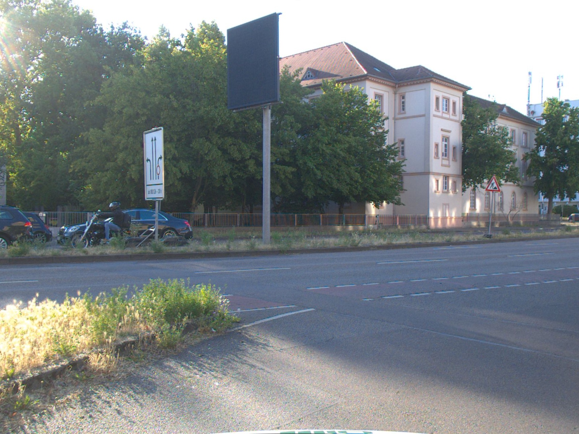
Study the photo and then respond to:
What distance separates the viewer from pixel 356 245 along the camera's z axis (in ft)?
68.8

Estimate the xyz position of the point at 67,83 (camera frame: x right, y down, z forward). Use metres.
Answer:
(-15.78, -9.04, 41.66)

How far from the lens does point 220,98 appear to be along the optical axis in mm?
35247

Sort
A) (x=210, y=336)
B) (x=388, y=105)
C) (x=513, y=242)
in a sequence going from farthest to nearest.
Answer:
1. (x=388, y=105)
2. (x=513, y=242)
3. (x=210, y=336)

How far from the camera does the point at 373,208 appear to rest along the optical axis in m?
52.1

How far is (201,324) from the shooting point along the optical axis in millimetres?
7425

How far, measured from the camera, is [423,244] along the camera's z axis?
23437 millimetres

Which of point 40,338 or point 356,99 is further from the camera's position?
point 356,99

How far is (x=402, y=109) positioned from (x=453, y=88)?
5271 millimetres

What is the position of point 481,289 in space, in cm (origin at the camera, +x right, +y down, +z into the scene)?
(384, 138, 1169)

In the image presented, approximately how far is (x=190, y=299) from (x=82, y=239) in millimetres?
12463

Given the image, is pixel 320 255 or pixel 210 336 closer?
pixel 210 336

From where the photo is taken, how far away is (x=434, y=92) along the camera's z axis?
5234 centimetres

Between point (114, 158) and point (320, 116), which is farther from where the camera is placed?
point (320, 116)

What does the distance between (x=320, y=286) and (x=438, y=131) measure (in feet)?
144

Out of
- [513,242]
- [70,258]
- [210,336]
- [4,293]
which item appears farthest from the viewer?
[513,242]

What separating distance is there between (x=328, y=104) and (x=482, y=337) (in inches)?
1307

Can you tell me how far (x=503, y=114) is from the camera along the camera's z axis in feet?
231

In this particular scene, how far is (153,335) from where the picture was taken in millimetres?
6549

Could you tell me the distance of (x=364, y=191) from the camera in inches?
1718

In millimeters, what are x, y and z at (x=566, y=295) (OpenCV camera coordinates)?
(5322, 1432, 11161)

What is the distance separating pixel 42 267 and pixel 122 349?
9.24m

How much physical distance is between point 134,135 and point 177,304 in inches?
1127
